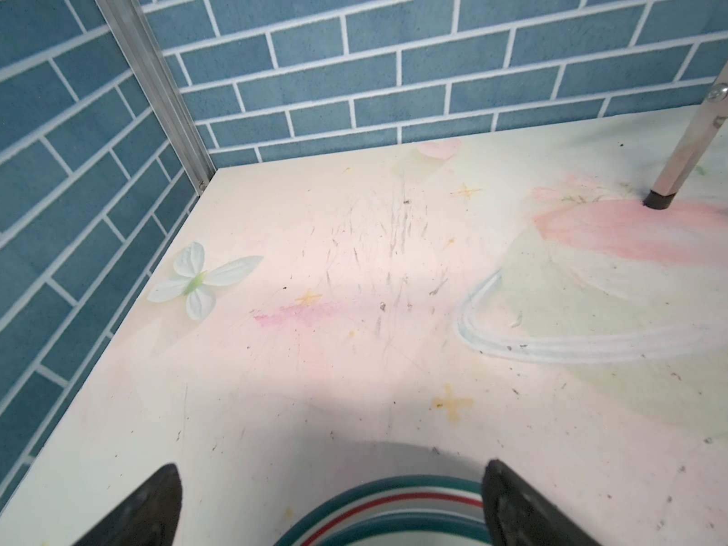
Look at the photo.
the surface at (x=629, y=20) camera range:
36.9 cm
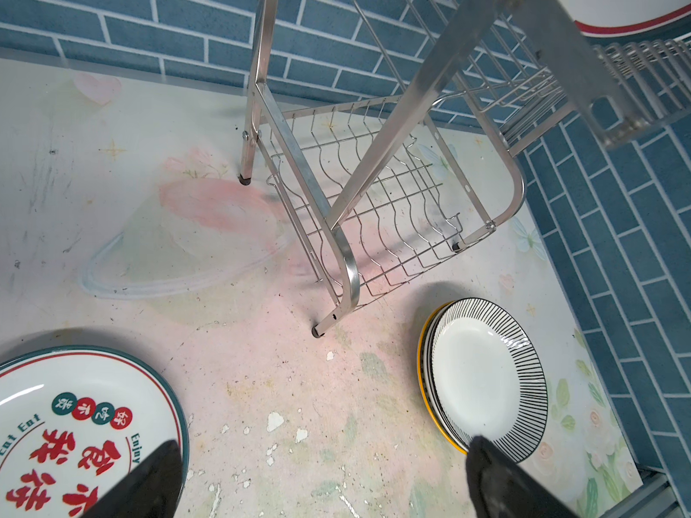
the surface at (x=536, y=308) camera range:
57.7 cm
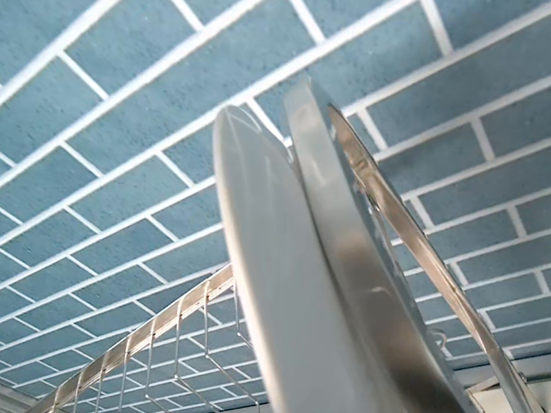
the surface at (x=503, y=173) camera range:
32.4 cm
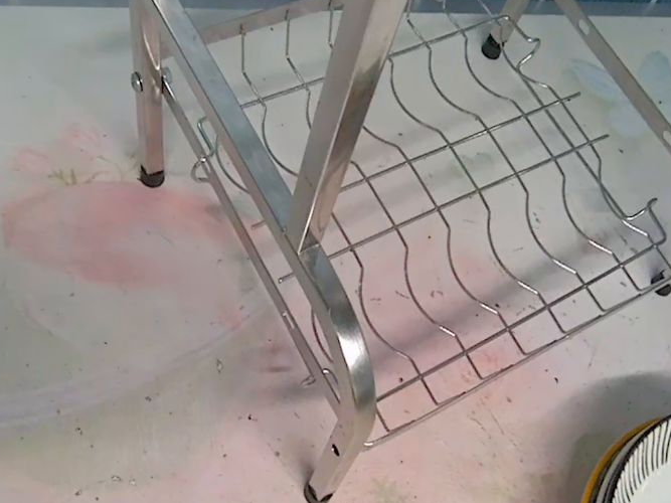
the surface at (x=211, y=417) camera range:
38.4 cm
